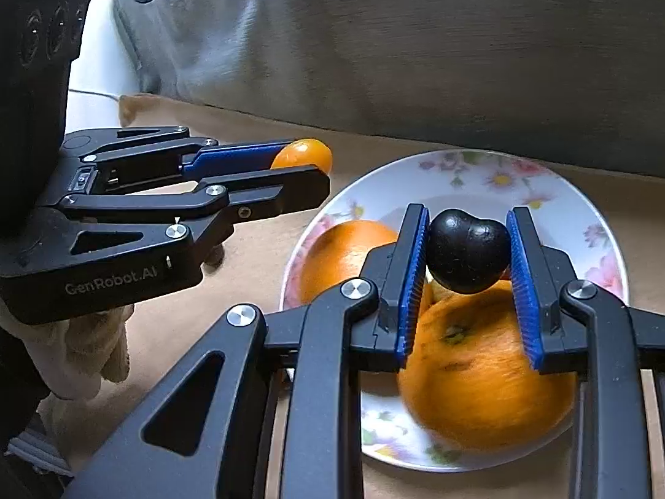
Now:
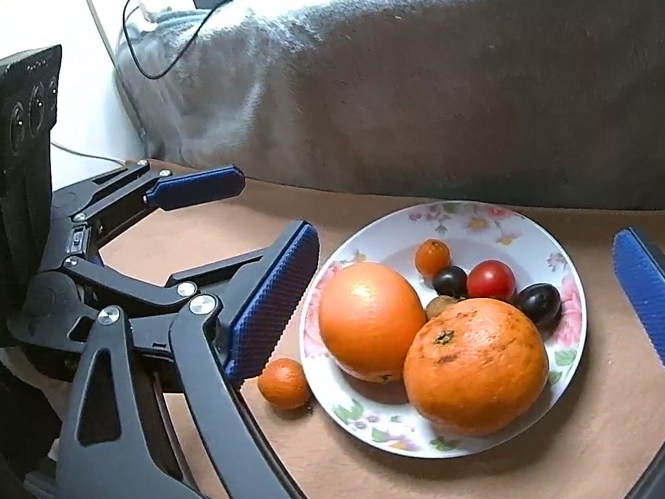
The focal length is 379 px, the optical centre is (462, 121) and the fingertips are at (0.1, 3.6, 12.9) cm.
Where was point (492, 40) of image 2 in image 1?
out of view
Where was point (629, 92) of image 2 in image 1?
out of view
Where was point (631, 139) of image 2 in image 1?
out of view
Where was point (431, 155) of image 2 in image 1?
[454, 91]
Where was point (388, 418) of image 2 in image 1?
[376, 414]
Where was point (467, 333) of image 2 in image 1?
[486, 334]
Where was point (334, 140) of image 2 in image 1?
[337, 68]
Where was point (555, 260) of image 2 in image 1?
[594, 233]
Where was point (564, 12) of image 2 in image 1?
out of view
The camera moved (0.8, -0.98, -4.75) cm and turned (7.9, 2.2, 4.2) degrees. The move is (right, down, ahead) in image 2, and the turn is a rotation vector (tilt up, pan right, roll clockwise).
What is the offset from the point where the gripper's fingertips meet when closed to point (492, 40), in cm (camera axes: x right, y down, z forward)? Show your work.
Same point in image 1: out of view, so can't triangulate
Estimated depth ~ 20.5 cm
Right of the camera = (x - centre x) * depth / focal length = (492 - 462) * 20.5 / 379 = 1.6 cm
Down from the camera = (y - centre y) * depth / focal length = (40 - 121) * 20.5 / 379 = -4.4 cm
Offset = (right, down, depth) - fingertips = (1.6, -4.4, 20.5) - (0.1, 3.6, 12.9) = (1.5, -8.0, 7.6) cm
Is that point where the fingertips would close? no
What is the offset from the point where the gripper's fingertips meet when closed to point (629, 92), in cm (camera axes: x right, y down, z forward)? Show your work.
Same point in image 1: out of view, so can't triangulate
Estimated depth ~ 19.8 cm
Right of the camera ~ 9.3 cm
Down from the camera ~ -1.6 cm
Offset = (right, down, depth) - fingertips = (9.3, -1.6, 19.8) - (0.1, 3.6, 12.9) = (9.2, -5.2, 6.9) cm
Is that point where the fingertips would close? no
